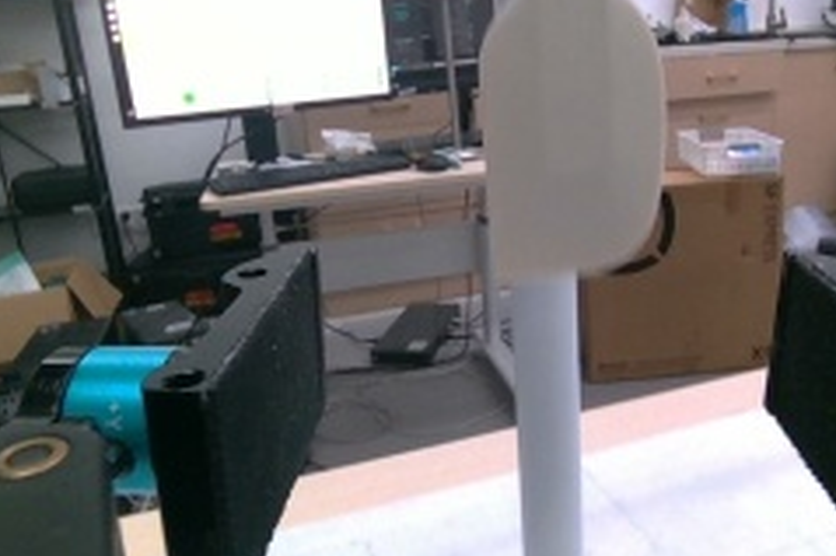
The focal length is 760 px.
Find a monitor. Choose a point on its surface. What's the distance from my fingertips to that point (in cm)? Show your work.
Where the fingertips would meet: pixel (540, 315), depth ≈ 11.4 cm
Monitor: pixel (243, 22), depth ≈ 168.0 cm
Ahead = object depth - fingertip depth = 168.0 - 11.4 = 156.6 cm
Right of the fingertips ≈ -52.6 cm
Down from the fingertips ≈ -54.6 cm
Distance = √(ahead² + right² + down²) = √(156.6² + (-52.6)² + (-54.6)²) = 174.0 cm
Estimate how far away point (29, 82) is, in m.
2.65
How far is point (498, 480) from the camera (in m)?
0.47
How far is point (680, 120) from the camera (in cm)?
292.6
